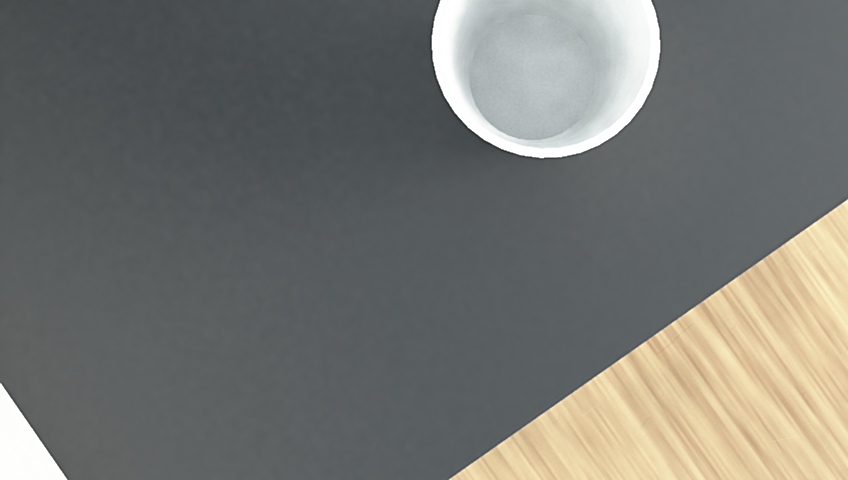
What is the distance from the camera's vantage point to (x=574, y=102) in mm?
888

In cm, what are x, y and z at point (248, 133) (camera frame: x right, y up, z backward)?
(-7.0, 4.3, -89.2)

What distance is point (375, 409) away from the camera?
0.887m

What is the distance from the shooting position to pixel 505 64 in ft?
2.917

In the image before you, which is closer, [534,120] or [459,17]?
[459,17]

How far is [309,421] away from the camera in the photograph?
88.7 cm

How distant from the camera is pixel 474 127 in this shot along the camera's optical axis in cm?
78.6

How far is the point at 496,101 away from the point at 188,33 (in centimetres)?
12.7

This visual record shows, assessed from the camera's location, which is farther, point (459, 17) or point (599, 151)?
point (599, 151)

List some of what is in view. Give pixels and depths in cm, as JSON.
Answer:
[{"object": "cup", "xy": [546, 69], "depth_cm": 88.9}]

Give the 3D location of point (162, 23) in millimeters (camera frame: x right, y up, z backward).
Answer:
(-105, 87, -894)

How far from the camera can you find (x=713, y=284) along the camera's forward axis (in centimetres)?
88.9

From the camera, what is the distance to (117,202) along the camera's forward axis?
0.891 metres

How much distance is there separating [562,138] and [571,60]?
0.163ft

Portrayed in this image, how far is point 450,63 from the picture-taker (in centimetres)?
81.7

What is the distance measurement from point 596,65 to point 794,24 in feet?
0.271

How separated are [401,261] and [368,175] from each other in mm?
37

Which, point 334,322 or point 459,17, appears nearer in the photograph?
point 459,17
